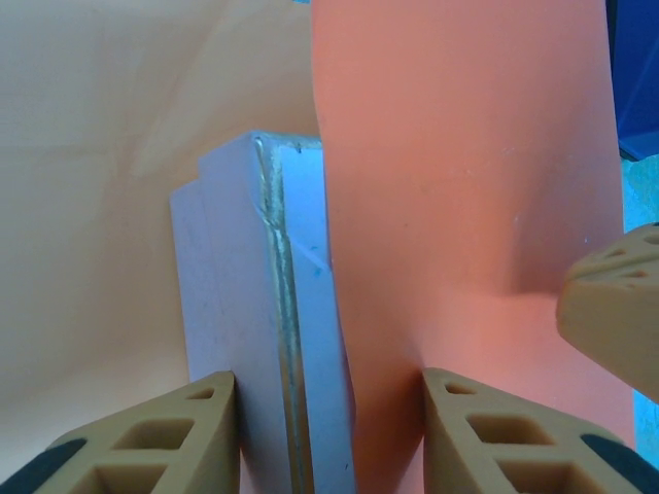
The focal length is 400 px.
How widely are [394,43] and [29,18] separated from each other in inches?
3.78

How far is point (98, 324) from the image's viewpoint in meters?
0.11

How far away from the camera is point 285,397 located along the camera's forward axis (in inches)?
2.66

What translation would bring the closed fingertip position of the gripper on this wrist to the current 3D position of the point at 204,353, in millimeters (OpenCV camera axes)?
(-32, -7, 8)

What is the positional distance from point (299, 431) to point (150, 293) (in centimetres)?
7.3

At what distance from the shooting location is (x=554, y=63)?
120 mm

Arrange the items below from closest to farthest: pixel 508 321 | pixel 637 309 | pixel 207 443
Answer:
pixel 207 443 → pixel 637 309 → pixel 508 321

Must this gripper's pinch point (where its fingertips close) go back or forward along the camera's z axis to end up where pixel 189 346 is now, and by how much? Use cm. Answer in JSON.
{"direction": "forward", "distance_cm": 2.0}

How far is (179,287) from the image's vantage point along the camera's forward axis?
0.12m

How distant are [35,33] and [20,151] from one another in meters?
0.03

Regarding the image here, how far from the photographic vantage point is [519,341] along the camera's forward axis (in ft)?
0.36

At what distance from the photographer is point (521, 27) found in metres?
0.11

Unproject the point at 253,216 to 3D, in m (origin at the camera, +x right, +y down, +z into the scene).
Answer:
(-0.012, -0.005, 0.068)

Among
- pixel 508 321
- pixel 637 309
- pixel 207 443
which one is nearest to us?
pixel 207 443

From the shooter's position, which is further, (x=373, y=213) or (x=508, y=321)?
(x=508, y=321)

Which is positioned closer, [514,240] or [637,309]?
[637,309]

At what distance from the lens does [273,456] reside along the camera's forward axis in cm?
7.2

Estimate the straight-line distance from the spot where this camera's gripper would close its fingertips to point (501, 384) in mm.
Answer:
47

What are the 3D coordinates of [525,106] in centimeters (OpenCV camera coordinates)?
(5.5, -3.8, 11.0)

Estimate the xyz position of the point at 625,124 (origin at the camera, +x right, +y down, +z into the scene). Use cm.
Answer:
(21.5, -8.6, 28.4)

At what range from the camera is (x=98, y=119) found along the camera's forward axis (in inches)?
4.43

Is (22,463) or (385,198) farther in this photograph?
(22,463)

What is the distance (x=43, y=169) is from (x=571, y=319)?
0.14 meters

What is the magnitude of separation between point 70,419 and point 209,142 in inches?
3.54

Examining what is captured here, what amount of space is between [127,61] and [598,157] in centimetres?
15.4

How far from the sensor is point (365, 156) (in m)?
0.08

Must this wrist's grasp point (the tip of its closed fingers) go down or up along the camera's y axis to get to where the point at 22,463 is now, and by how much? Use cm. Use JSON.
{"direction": "down", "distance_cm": 2.2}
